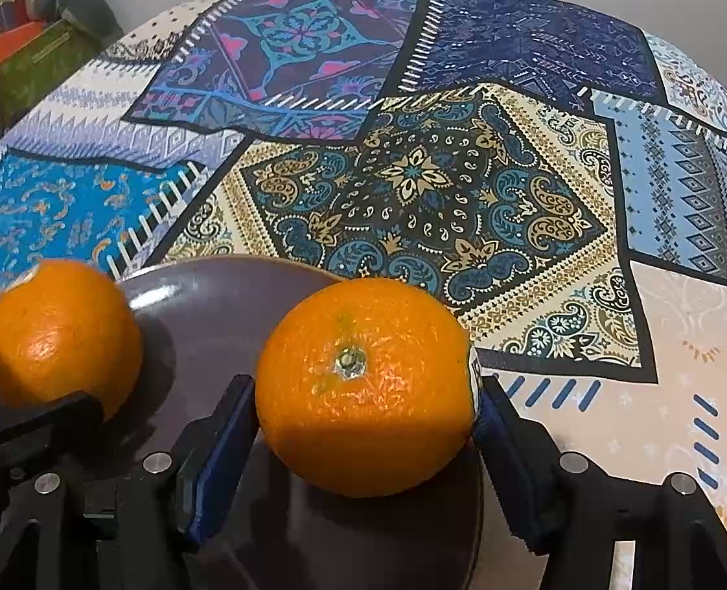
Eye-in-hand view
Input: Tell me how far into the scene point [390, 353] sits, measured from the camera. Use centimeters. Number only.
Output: 9.5
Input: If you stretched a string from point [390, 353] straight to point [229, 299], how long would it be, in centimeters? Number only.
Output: 8.9
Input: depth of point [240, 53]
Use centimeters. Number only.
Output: 27.5
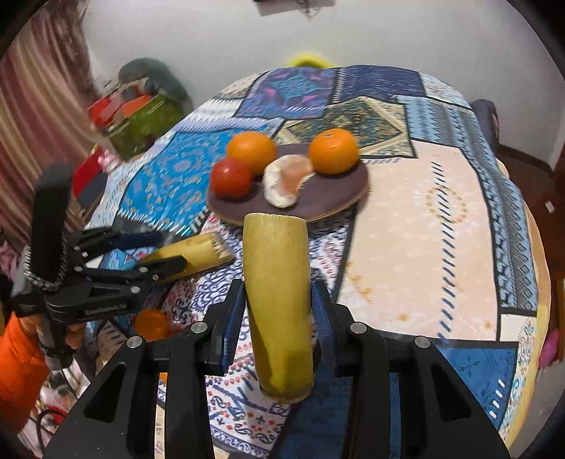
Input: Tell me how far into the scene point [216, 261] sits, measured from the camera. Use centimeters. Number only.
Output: 20.7
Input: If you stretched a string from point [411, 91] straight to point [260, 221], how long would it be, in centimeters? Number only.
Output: 45.8
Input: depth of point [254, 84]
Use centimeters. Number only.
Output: 45.0
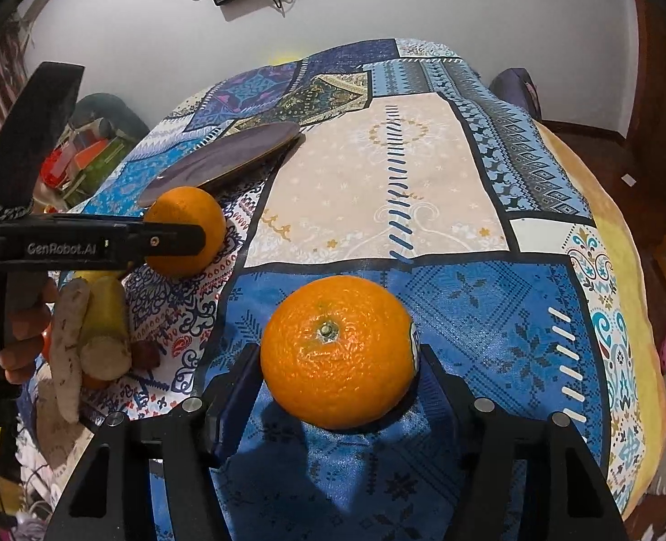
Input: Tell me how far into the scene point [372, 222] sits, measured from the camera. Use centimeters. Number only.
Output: 17.0
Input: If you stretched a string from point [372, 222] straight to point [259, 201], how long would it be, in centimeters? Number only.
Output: 9.3
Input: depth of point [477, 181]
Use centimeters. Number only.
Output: 17.3
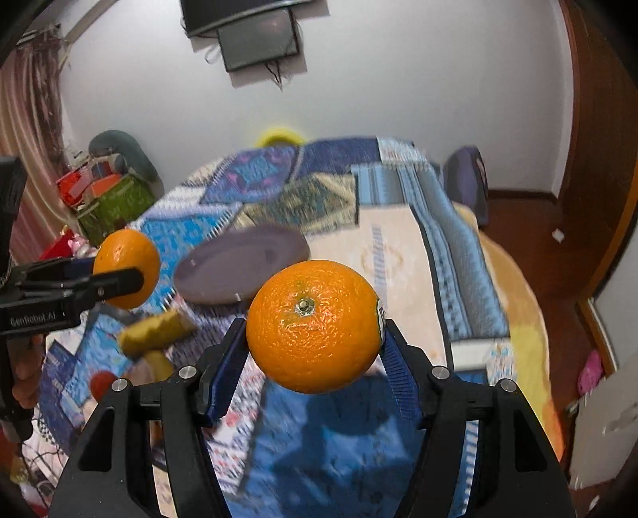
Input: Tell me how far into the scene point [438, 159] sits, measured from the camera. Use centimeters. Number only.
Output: 124.1
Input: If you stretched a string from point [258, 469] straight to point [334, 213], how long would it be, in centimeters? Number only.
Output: 38.1
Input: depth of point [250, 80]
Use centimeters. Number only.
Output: 101.2
